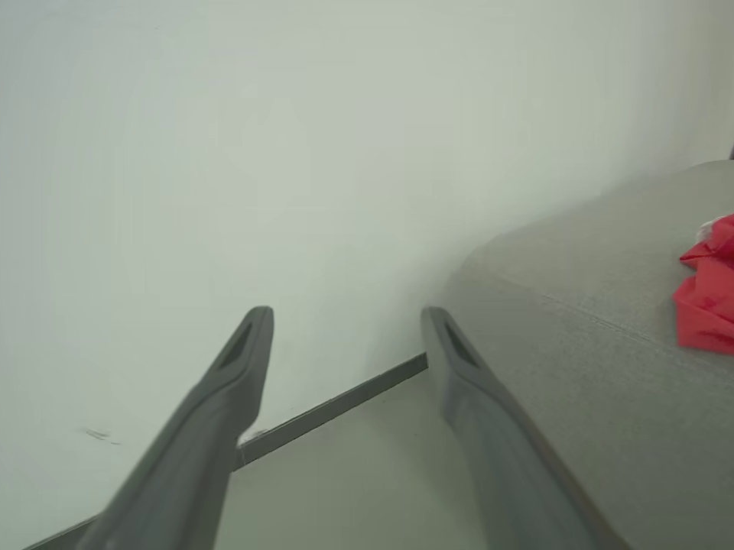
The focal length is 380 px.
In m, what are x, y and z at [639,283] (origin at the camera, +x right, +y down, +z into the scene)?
(0.281, 0.009, 0.387)

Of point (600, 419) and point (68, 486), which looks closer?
point (600, 419)

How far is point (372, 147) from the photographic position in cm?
49.8

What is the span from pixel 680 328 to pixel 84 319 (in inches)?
22.80

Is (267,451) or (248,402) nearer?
(248,402)

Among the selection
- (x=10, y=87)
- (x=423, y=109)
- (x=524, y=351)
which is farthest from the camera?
(x=423, y=109)

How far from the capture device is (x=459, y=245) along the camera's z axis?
683 mm

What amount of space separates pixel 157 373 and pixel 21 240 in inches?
8.29

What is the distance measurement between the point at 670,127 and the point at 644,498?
3.377 feet

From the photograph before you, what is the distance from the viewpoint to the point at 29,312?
1.160ft

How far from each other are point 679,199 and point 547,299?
1.296 feet

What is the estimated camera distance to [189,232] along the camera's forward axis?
0.412 meters

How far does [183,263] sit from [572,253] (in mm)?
461

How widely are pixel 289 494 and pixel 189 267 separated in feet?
1.177

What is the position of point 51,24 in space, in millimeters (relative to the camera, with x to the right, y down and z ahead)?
(-260, -207, 278)

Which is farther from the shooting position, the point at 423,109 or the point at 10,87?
the point at 423,109

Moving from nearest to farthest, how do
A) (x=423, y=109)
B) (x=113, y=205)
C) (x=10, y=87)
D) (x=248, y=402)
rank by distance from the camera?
(x=248, y=402), (x=10, y=87), (x=113, y=205), (x=423, y=109)

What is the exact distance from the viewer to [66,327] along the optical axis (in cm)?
37.8

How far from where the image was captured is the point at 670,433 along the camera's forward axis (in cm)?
32.2

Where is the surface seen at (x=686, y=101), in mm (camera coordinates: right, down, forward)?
(851, -464, 968)

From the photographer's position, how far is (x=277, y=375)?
56.4 cm

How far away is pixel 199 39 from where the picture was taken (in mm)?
341

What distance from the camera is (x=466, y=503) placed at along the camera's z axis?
20.93 inches
